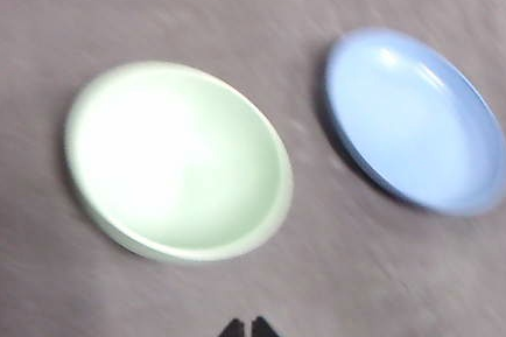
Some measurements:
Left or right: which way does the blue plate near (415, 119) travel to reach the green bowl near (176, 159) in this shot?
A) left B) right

A) left

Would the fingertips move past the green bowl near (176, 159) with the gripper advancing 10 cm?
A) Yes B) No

B) No

